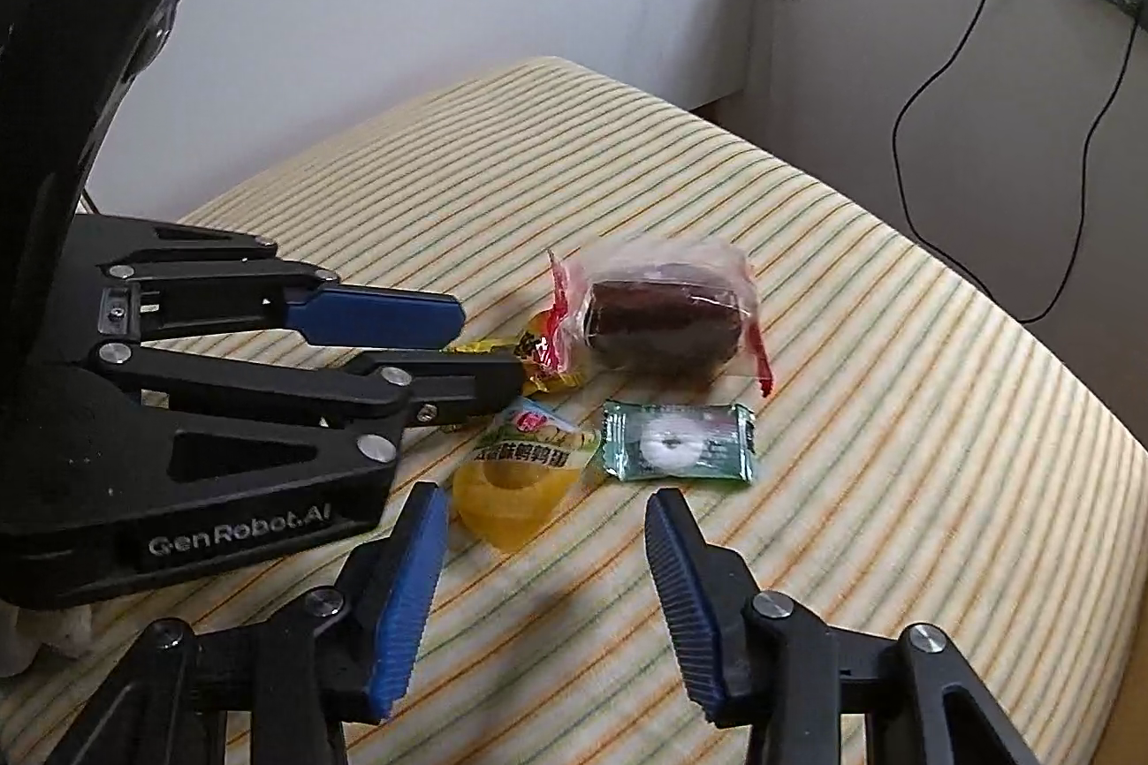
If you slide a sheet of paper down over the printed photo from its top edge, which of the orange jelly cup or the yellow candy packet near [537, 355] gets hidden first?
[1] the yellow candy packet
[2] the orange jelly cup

1

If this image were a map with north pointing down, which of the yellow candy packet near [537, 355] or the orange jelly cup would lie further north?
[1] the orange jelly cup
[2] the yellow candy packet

1

